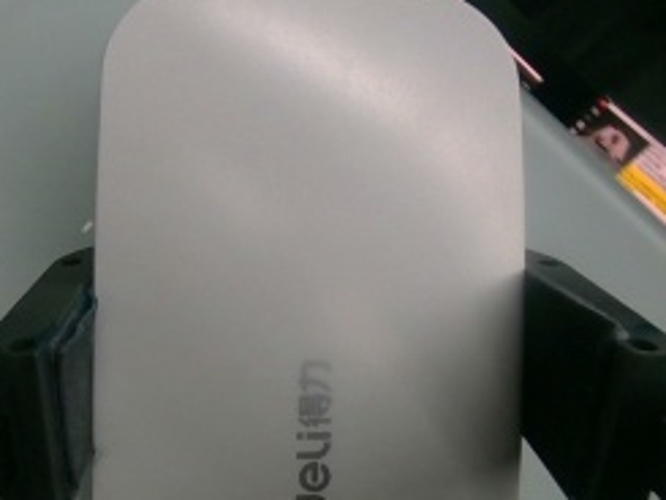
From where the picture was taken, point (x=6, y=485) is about 0.066m away.
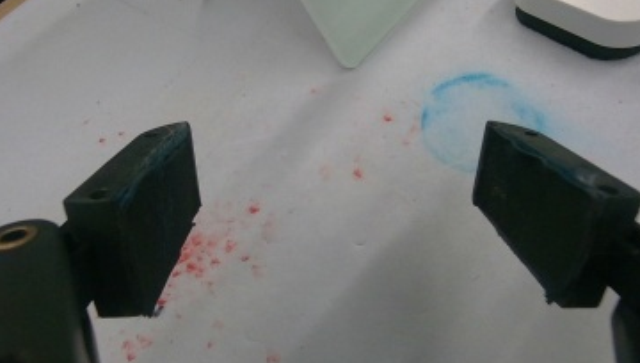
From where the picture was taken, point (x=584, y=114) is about 0.145m away.
